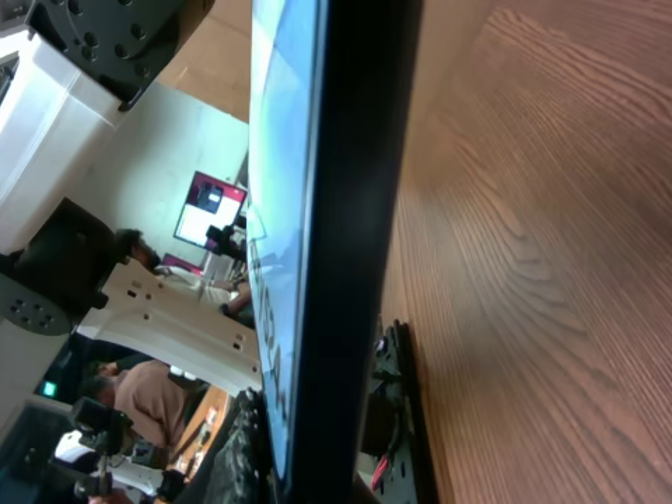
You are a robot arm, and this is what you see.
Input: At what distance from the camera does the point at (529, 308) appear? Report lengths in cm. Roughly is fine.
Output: Depth: 42 centimeters.
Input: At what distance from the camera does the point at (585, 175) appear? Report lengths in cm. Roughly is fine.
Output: Depth: 42 centimeters.
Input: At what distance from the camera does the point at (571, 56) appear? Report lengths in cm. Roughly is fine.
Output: Depth: 50 centimeters.
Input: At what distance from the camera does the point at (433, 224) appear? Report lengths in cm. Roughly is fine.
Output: Depth: 65 centimeters.
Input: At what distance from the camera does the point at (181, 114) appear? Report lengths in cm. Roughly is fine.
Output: Depth: 346 centimeters.
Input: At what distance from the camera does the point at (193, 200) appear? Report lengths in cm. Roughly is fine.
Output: Depth: 291 centimeters.
